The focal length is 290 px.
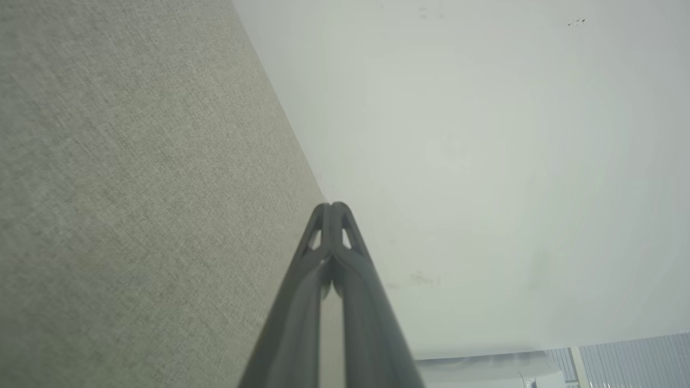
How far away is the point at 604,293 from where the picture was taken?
0.85 m

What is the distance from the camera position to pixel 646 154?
63.2 cm

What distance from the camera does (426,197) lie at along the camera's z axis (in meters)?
0.74

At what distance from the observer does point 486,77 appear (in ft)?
1.85

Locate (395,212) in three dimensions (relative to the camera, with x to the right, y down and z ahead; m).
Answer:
(0.135, 0.049, 0.772)

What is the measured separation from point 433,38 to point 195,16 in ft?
1.43

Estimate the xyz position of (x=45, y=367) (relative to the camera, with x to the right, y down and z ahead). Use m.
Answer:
(-0.127, 0.074, 0.112)

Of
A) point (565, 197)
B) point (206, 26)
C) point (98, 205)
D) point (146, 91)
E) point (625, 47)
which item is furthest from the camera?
point (565, 197)

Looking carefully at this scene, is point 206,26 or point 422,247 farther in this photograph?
point 422,247

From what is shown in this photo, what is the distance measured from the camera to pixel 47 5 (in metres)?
0.13

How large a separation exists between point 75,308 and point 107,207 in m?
0.05

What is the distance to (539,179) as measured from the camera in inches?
27.04

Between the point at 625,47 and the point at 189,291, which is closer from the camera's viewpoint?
the point at 189,291

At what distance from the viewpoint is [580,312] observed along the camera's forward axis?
2.950ft

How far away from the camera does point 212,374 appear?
0.613 ft

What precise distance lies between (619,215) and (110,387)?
1025mm

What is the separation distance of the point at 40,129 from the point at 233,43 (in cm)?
22.5

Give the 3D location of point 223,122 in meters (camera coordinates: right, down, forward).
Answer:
(-0.107, -0.063, 0.249)

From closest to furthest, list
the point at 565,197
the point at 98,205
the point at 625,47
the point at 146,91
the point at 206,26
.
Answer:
the point at 98,205 < the point at 146,91 < the point at 206,26 < the point at 625,47 < the point at 565,197

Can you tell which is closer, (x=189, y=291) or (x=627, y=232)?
(x=189, y=291)

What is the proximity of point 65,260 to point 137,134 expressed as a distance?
8.0 centimetres

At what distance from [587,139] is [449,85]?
13.57 inches

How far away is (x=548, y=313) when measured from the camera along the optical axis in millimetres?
936
